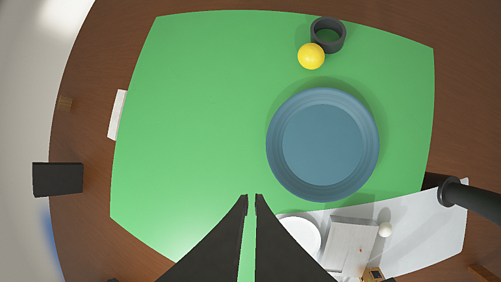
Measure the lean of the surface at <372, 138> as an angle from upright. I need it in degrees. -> 60
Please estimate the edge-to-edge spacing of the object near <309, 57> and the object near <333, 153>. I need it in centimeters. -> 4.8
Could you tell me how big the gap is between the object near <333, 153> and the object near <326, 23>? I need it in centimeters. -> 10.5
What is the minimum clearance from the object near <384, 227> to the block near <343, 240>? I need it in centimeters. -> 1.6
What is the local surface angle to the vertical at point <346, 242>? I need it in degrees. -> 90
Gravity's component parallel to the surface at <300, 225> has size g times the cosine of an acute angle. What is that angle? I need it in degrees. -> 89
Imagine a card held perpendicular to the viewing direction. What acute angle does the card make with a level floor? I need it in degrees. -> 17
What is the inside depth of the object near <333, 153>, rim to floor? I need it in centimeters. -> 2.0
